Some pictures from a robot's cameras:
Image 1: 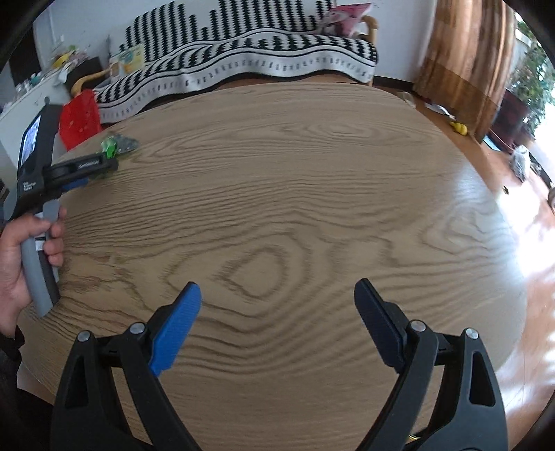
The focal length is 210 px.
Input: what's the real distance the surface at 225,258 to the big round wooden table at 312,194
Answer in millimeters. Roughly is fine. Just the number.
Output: 93
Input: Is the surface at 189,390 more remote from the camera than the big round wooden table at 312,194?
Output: no
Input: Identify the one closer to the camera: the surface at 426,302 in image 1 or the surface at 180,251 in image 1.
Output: surface at 426,302 in image 1
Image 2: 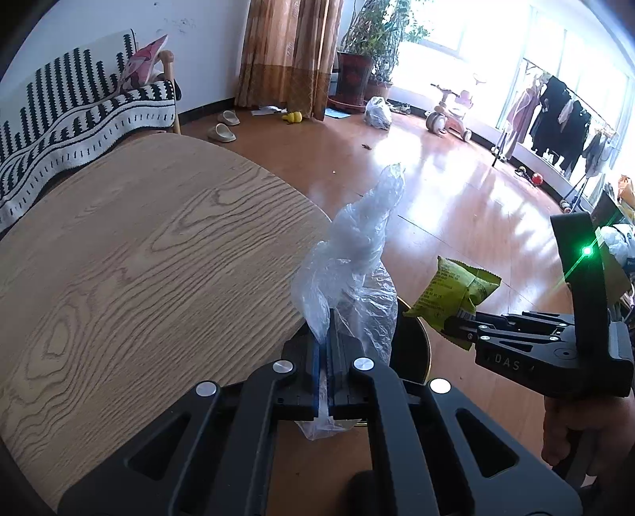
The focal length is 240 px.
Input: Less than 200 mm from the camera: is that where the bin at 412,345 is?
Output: no
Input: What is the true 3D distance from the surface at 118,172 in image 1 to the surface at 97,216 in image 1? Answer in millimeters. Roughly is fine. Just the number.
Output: 80
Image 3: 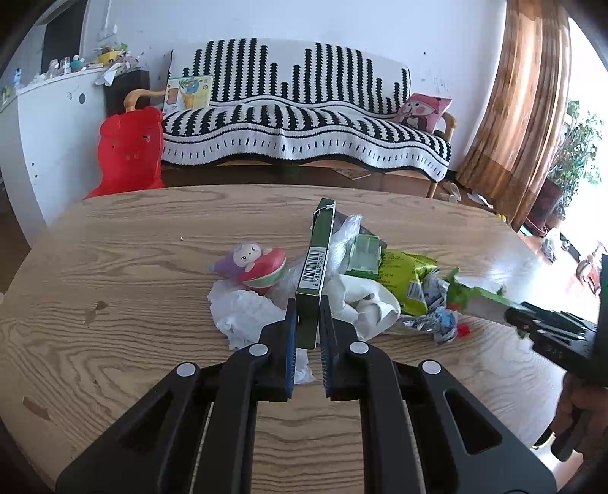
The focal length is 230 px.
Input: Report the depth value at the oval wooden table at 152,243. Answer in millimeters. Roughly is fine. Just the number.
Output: 282
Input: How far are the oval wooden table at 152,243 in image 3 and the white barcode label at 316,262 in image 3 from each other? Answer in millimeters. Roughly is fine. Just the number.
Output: 274
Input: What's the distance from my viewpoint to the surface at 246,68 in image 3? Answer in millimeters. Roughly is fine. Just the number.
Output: 1054
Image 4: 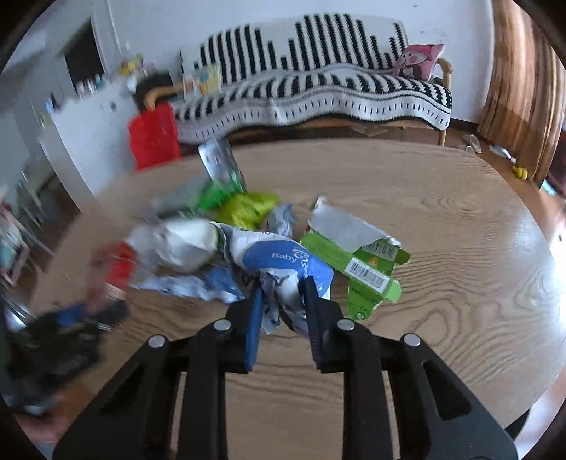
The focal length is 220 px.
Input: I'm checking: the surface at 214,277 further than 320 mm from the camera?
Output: no
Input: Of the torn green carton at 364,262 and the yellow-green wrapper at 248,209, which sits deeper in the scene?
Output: yellow-green wrapper
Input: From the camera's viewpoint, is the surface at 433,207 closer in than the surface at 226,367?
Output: no
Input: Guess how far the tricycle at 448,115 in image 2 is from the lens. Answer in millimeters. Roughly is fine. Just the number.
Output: 1963
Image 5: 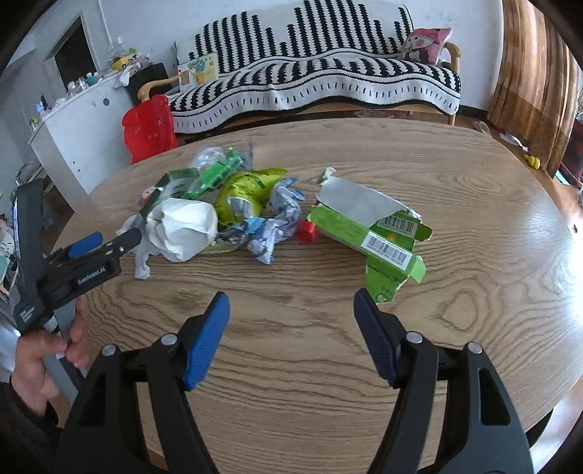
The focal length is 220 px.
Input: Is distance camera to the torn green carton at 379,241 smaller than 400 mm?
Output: yes
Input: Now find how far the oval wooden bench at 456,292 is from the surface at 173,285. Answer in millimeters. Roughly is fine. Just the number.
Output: 283
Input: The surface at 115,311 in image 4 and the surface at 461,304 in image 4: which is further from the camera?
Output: surface at 461,304 in image 4
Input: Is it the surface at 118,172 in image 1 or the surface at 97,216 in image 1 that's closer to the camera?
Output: surface at 97,216 in image 1
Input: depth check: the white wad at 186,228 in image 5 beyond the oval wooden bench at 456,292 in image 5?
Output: yes
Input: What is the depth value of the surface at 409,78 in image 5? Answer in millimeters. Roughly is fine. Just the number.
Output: 674
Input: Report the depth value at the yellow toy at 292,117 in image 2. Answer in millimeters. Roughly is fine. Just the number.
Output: 1575
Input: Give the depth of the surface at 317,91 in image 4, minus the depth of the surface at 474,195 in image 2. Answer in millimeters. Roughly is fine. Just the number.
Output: -499
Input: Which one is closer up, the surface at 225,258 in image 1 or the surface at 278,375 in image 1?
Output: surface at 278,375 in image 1
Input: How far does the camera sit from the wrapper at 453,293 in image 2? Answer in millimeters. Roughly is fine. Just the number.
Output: 193
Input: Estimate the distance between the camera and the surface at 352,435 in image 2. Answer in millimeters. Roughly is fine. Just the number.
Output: 450
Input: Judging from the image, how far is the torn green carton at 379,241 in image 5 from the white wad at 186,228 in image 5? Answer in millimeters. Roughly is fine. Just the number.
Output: 175
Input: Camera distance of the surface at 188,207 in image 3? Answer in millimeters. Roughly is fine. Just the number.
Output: 354
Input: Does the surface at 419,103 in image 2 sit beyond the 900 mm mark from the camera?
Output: yes
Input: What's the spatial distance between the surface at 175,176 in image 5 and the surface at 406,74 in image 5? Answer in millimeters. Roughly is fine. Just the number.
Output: 998
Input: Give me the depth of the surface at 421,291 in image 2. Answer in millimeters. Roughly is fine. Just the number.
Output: 753
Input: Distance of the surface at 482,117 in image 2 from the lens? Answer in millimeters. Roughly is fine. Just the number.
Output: 2030
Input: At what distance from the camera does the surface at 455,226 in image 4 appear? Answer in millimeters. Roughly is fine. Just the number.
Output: 225
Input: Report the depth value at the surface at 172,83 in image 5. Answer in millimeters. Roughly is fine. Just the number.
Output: 1094
